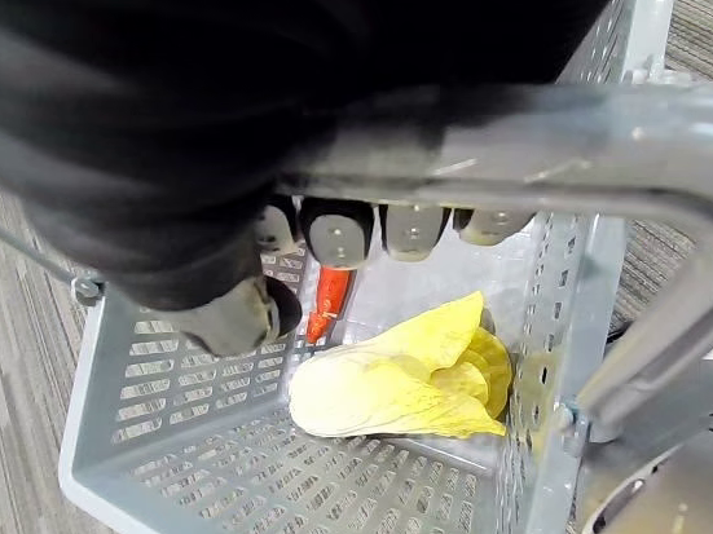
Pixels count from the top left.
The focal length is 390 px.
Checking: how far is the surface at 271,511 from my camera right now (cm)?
25.2 cm
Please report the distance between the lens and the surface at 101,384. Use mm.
260 mm
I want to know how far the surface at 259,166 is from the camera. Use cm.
6.0 cm
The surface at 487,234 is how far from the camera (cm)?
11.1 cm
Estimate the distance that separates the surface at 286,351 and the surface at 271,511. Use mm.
178 mm
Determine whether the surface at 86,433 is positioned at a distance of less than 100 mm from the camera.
No
